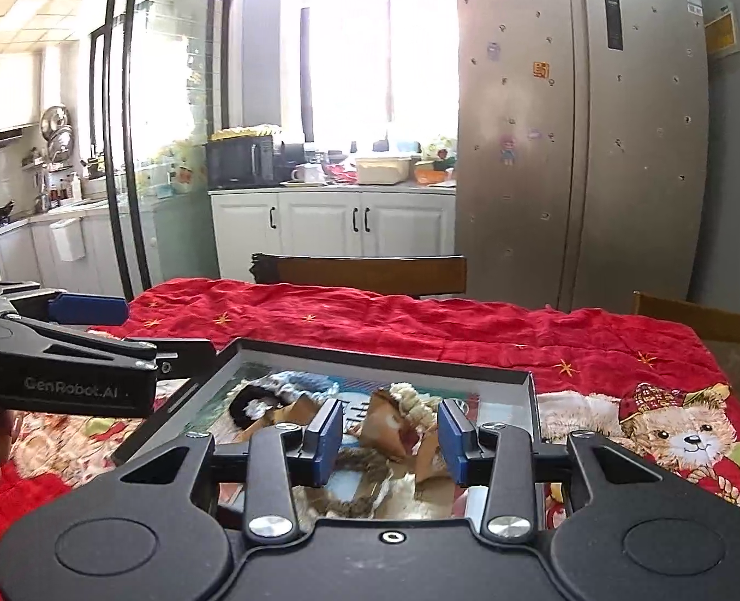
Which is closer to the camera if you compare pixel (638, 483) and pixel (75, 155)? pixel (638, 483)
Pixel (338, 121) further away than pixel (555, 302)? yes
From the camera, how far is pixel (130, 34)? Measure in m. 1.33
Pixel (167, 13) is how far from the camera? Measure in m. 1.62
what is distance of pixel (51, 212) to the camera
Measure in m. 2.50
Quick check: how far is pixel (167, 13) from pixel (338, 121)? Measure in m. 1.24
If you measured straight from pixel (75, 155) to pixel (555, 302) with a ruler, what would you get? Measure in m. 4.01
